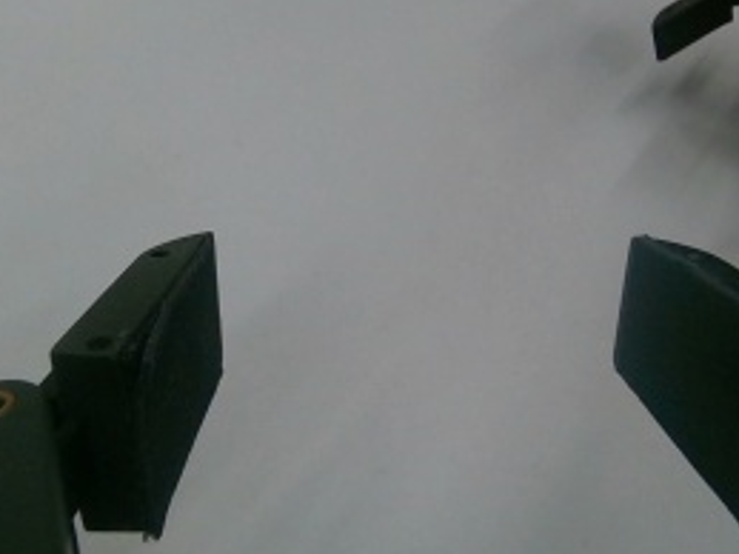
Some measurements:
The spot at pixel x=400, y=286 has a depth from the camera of 22.6 cm.
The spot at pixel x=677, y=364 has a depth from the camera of 9.1 cm.
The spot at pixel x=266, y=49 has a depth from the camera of 28.0 cm.
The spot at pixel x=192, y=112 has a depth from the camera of 24.9 cm.
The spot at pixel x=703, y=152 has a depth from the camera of 31.5 cm.
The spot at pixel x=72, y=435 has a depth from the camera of 6.8 cm.
